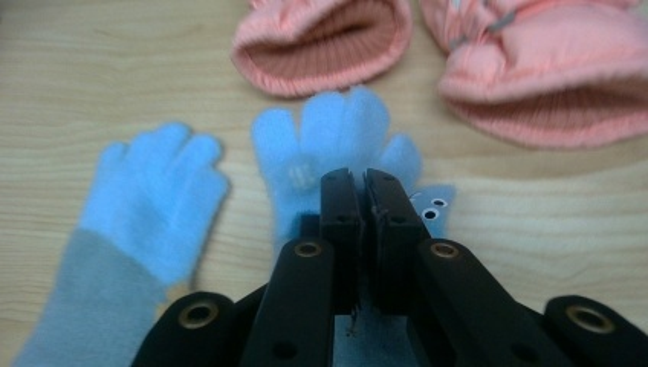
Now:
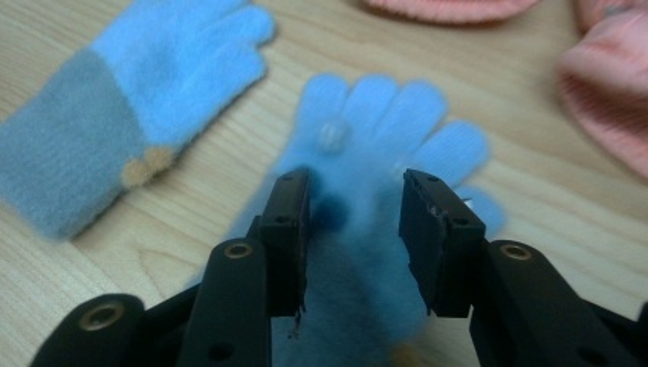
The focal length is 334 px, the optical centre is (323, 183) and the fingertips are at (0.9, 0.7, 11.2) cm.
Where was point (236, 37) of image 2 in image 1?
[194, 166]
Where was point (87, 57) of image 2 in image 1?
[82, 236]
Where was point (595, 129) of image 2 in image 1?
[484, 124]
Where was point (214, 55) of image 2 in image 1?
[185, 189]
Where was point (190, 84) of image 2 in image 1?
[176, 222]
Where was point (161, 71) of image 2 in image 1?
[148, 222]
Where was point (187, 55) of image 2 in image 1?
[163, 200]
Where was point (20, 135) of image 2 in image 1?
[57, 327]
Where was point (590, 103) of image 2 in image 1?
[471, 108]
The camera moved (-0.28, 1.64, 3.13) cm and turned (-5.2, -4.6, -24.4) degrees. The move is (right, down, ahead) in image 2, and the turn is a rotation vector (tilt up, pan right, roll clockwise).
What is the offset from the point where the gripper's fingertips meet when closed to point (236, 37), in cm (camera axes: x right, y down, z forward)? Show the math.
Same point in image 1: (194, 166)
Lens distortion: small
Corrected for the turn = (194, 166) rotated by (5.2, 4.6, 24.4) degrees = (246, 91)
Disparity in y = 91 - 37 = 54 px
Pixels from centre = 91 - 183 = -92 px
Depth = (focal length · move down - pixels from centre · move ahead) / disparity = (334 · 1.64 - (-92) · 3.13) / 54 = (547.76 - (-287.96)) / 54 = 835.72 / 54 = 15.5 cm
Right of the camera = (x - centre x) · depth / focal length = (236 - 323) · 15.5 / 334 = -4.0 cm
Down from the camera = (y - centre y) · depth / focal length = (37 - 183) · 15.5 / 334 = -6.8 cm
Offset = (right, down, depth) - fingertips = (-4.0, -6.8, 15.5) - (0.9, 0.7, 11.2) = (-4.9, -7.5, 4.3) cm
If I closed now, would that point be between the fingertips? no
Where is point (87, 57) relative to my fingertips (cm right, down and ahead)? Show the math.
Same point in image 1: (82, 236)
Lens distortion: small
Corrected for the turn = (82, 236) rotated by (5.2, 4.6, 24.4) degrees = (125, 111)
Disparity in y = 111 - 57 = 54 px
Pixels from centre = 111 - 183 = -72 px
Depth = (focal length · move down - pixels from centre · move ahead) / disparity = (334 · 1.64 - (-72) · 3.13) / 54 = (547.76 - (-225.36)) / 54 = 773.12 / 54 = 14.3 cm
Right of the camera = (x - centre x) · depth / focal length = (87 - 323) · 14.3 / 334 = -10.1 cm
Down from the camera = (y - centre y) · depth / focal length = (57 - 183) · 14.3 / 334 = -5.4 cm
Offset = (right, down, depth) - fingertips = (-10.1, -5.4, 14.3) - (0.9, 0.7, 11.2) = (-11.0, -6.1, 3.1) cm
If I closed now, would that point be between the fingertips? no
